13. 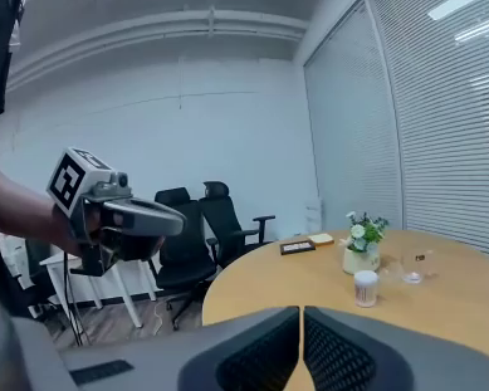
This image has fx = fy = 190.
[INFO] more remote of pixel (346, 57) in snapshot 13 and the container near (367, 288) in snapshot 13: pixel (346, 57) in snapshot 13
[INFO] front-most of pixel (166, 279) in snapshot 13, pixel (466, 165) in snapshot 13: pixel (466, 165) in snapshot 13
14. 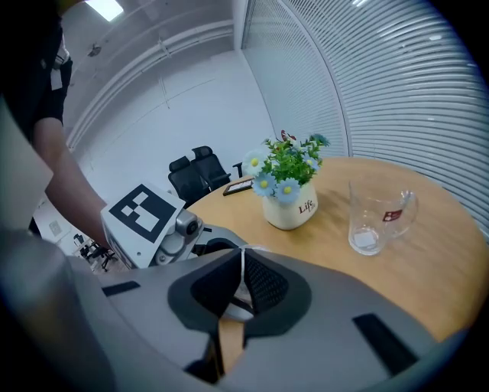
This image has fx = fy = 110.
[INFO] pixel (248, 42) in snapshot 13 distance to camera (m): 2.13
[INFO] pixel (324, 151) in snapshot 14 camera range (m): 0.75
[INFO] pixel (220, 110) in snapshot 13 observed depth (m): 2.10
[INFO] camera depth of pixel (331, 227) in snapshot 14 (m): 0.19
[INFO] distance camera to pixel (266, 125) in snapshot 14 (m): 1.54
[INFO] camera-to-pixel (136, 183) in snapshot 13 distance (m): 2.03
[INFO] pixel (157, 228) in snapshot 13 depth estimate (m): 0.24
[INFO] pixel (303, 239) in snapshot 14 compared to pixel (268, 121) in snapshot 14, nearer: pixel (303, 239) in snapshot 14
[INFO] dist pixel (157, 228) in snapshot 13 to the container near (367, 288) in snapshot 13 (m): 0.40
